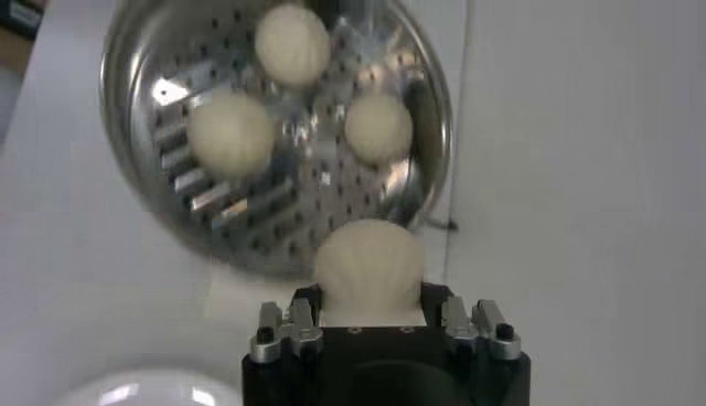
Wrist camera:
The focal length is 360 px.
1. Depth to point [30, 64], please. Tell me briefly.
The distance from the camera to point [30, 64] is 0.425 metres.
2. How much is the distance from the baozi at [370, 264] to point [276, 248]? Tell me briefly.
The real-world distance between the baozi at [370, 264] and point [276, 248] is approximately 0.159 metres.
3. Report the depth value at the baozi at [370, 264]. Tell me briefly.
The distance between the lens and the baozi at [370, 264] is 0.226 metres.
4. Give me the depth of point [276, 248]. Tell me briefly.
The distance between the lens and point [276, 248] is 0.358 metres.
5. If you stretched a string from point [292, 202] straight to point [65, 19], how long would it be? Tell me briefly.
Taking depth into account, point [292, 202] and point [65, 19] are 0.379 metres apart.
